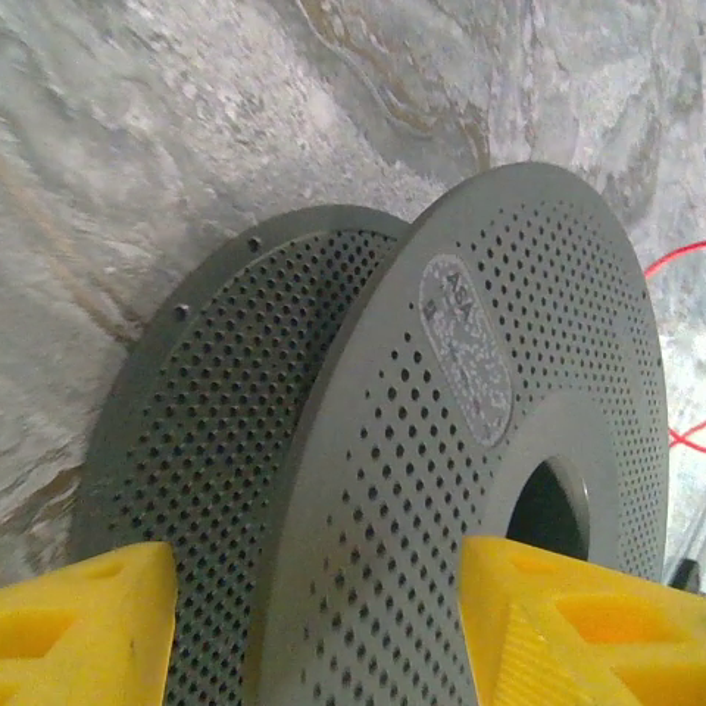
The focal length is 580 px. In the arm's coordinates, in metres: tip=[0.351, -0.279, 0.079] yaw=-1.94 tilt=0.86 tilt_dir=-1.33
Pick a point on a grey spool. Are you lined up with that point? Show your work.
Grey spool: pixel (514, 290)
Where the gripper would land if lowered vertically: (312, 571)
Offset right in the picture: about 0.055 m
Offset up in the picture: about 0.048 m
Picture right, in the arm's axes = (cos(yaw), sin(yaw)) = (cos(-1.94), sin(-1.94)) = (-0.361, -0.933)
Picture up, in the arm's axes = (-sin(yaw), cos(yaw)) = (0.933, -0.361)
Move = offset right * picture right + offset up * picture up = 0.055 * (-0.361, -0.933) + 0.048 * (0.933, -0.361) = (0.025, -0.069) m
Target = tip + move = (0.351, -0.279) + (0.025, -0.069) = (0.376, -0.348) m
Length of the move = sqrt(0.025^2 + (-0.069)^2) = 0.073 m
Lined up (within 0.02 m)? 0.073 >= 0.02, so no
